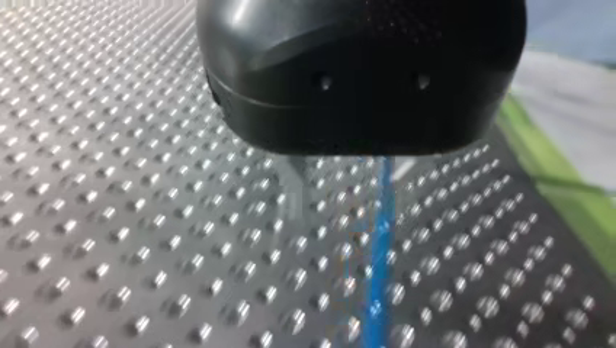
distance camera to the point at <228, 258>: 174 millimetres
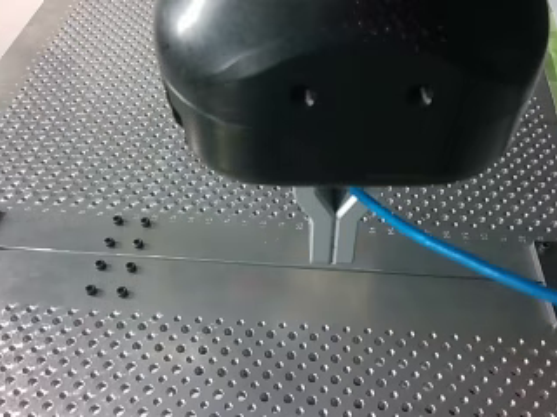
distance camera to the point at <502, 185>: 618 millimetres
